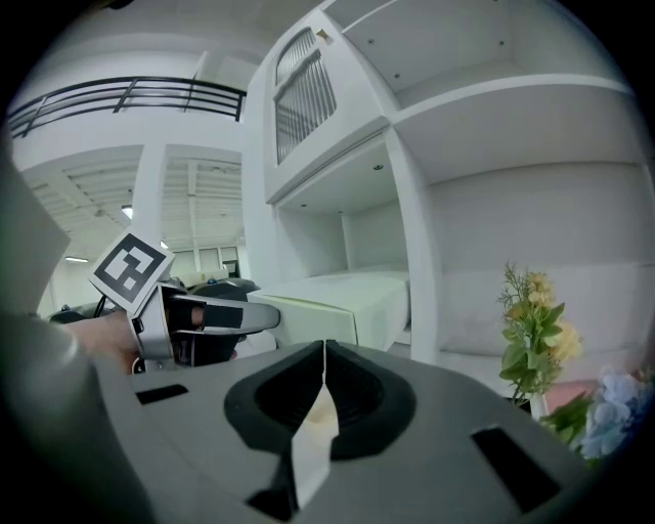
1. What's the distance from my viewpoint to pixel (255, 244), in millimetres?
1132
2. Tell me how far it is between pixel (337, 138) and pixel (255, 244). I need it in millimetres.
1118
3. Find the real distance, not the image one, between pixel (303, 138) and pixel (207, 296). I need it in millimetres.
614
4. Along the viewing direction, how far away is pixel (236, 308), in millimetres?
124
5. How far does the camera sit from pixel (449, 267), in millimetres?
304
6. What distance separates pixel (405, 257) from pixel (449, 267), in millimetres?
108
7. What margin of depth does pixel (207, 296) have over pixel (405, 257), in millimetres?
143
